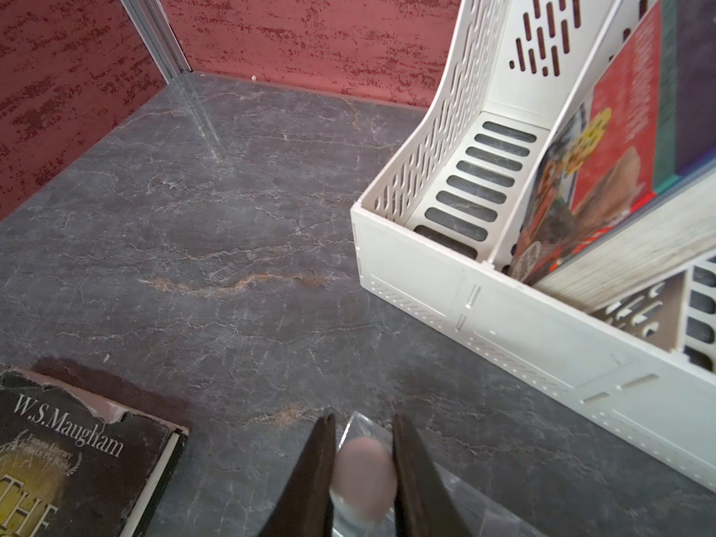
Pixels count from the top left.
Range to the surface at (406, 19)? 336 millimetres
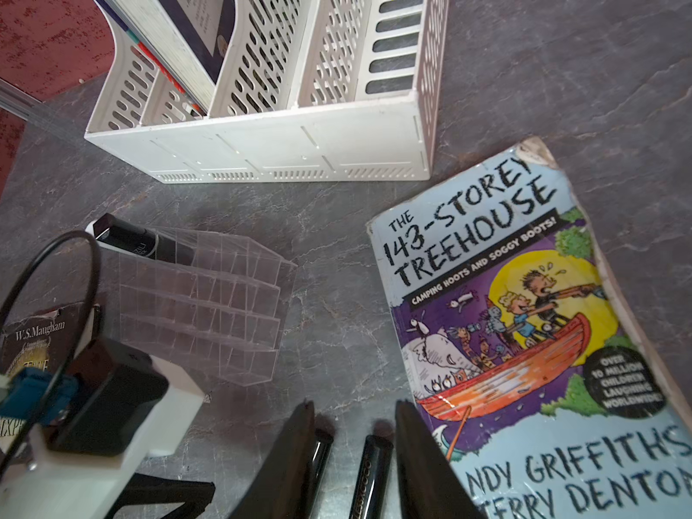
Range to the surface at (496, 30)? 256 millimetres
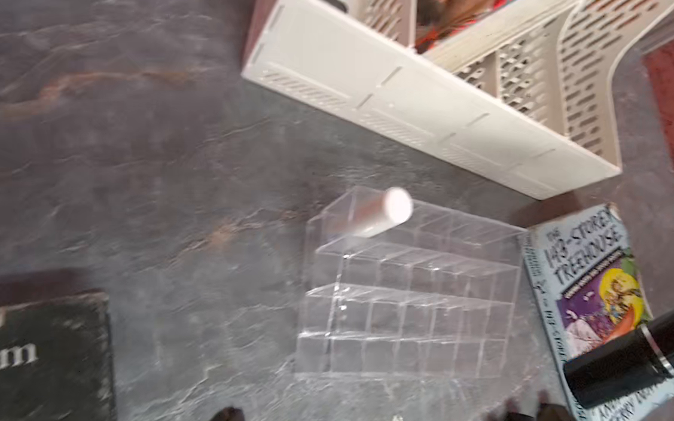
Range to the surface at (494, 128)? 299 millimetres
